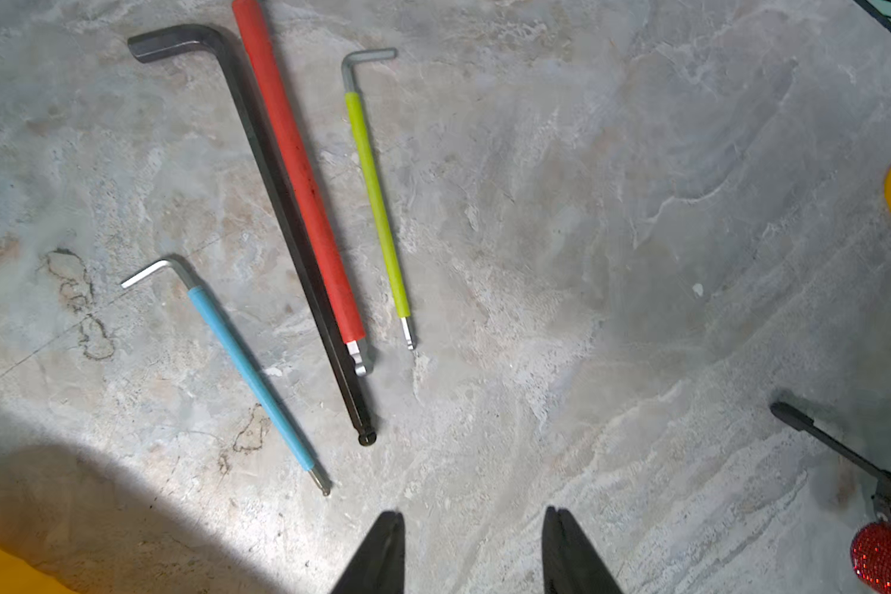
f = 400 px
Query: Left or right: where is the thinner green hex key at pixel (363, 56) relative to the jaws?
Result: Confirmed: left.
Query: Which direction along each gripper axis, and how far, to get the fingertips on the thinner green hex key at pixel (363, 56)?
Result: It's 5.9cm to the left, 10.4cm up and 19.9cm forward.
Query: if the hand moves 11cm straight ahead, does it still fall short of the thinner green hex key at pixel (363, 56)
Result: Yes.
